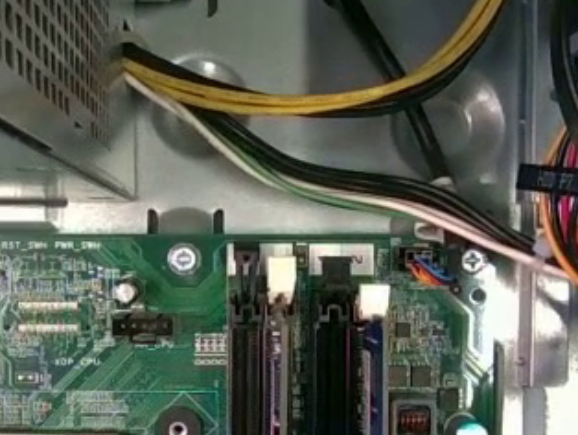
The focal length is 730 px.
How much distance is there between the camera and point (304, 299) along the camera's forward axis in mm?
175

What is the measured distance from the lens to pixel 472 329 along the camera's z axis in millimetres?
186

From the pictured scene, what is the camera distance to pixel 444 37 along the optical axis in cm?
20.0

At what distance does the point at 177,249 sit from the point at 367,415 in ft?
0.202

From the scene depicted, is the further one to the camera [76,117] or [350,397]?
[350,397]

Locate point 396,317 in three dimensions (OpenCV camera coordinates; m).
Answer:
(0.027, 0.025, 0.184)

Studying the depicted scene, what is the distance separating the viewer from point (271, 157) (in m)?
0.179

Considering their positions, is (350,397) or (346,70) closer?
(350,397)

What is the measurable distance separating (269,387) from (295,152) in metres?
0.060

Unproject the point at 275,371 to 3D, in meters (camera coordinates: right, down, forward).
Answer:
(-0.003, 0.036, 0.168)

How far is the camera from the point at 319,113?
16.4cm

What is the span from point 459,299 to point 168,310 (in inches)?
2.87

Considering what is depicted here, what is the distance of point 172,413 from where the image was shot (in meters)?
0.178

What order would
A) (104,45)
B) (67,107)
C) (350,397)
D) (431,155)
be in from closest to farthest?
(67,107)
(104,45)
(350,397)
(431,155)

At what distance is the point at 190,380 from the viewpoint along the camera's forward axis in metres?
0.180

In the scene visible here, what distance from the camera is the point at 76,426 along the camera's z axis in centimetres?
17.7

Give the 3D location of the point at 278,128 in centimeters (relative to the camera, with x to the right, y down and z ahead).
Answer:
(-0.3, -2.2, 18.8)

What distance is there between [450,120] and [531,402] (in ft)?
0.253

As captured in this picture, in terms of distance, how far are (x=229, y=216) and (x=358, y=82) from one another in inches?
1.92

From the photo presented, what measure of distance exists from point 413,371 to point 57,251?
94mm

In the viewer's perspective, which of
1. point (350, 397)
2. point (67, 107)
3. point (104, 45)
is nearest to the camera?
point (67, 107)

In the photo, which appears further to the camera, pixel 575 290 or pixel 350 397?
pixel 575 290

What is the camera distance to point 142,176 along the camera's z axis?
0.191 metres
